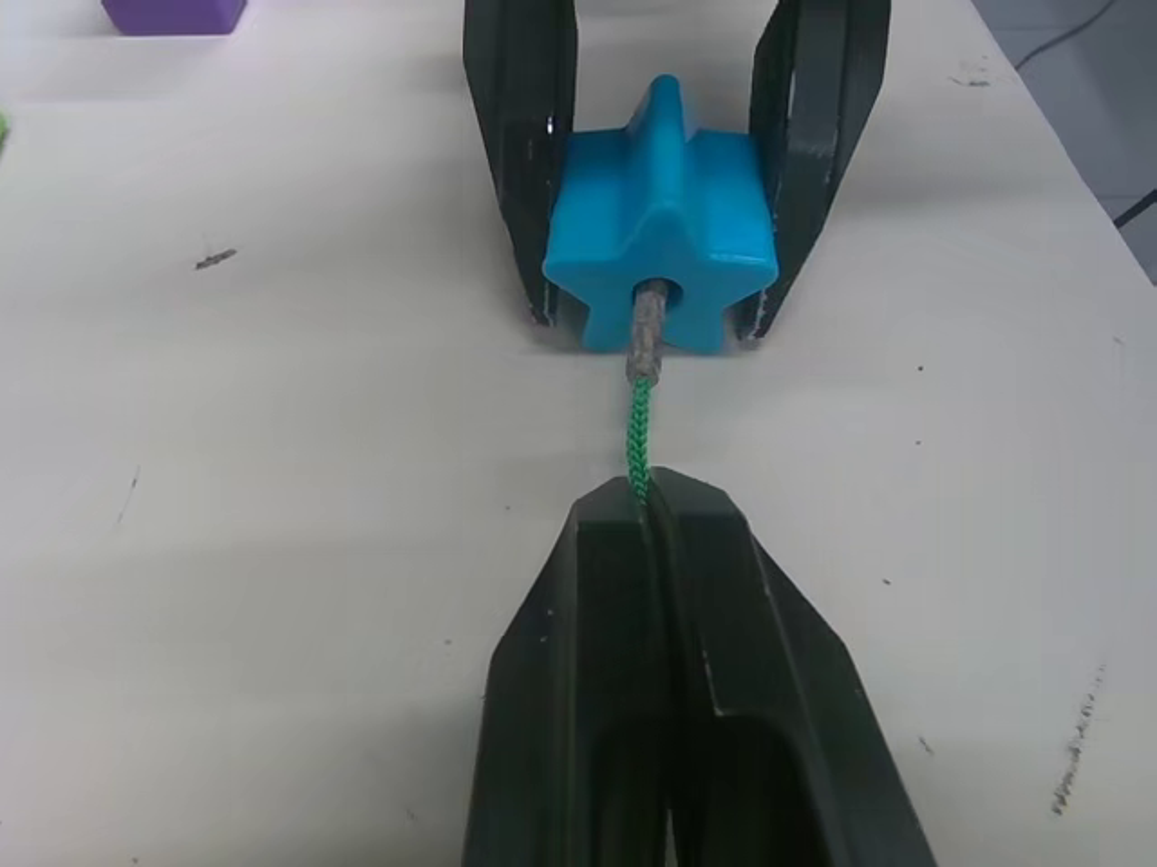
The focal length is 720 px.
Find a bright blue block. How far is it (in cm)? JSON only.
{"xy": [658, 210], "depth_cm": 9.2}
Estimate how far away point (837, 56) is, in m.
0.099
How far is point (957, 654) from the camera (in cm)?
9.0
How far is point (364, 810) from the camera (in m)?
0.083
